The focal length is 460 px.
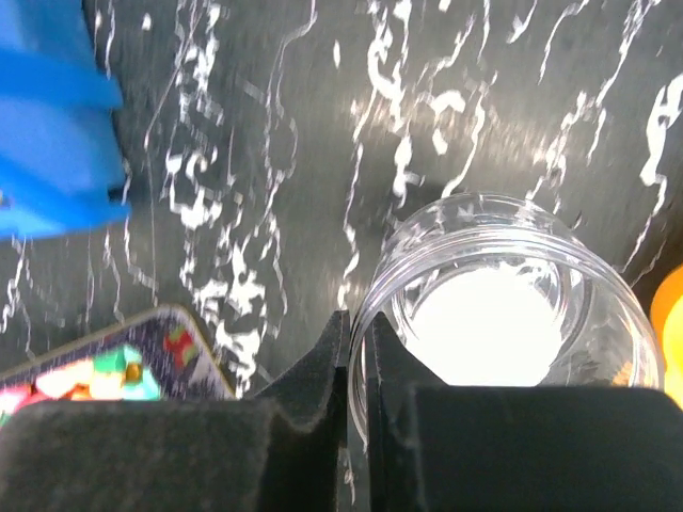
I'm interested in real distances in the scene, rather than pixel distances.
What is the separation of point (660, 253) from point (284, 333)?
0.214m

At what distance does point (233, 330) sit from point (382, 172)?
0.425 feet

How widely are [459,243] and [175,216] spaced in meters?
0.186

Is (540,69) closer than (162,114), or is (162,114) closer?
(540,69)

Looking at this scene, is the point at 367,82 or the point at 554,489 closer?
the point at 554,489

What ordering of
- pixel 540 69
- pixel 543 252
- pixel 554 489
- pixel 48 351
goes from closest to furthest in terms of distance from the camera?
1. pixel 554 489
2. pixel 543 252
3. pixel 540 69
4. pixel 48 351

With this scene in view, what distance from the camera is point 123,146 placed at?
26.6cm

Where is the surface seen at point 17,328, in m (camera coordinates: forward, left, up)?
(0.303, 0.206, -0.046)

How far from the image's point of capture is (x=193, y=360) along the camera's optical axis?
0.268m

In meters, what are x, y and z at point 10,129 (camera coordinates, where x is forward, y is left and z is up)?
(0.185, 0.128, 0.049)

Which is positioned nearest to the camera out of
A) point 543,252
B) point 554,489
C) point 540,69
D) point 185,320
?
point 554,489

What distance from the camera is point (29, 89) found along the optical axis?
0.639 feet

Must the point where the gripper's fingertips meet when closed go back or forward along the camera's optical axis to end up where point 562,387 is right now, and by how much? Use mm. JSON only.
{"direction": "back", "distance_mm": 116}

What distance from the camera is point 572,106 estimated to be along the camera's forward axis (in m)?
0.228

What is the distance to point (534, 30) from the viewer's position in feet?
0.731

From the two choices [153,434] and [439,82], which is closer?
[153,434]

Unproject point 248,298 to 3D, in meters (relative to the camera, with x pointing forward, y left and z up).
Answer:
(0.276, 0.055, -0.025)

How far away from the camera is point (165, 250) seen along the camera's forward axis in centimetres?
27.7

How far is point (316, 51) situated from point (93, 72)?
0.366 feet

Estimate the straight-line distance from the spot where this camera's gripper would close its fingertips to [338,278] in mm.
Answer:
117

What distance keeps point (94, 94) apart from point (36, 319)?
15.4 cm

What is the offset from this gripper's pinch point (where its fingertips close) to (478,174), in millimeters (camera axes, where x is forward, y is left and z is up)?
(93, -67, 64)

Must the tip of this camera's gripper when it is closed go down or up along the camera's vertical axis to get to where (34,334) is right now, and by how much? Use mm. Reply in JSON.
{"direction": "down", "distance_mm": 29}

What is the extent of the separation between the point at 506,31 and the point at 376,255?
13.2cm

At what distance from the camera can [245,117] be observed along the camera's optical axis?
0.253m

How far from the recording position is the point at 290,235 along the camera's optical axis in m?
0.264

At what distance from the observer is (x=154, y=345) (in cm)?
24.4
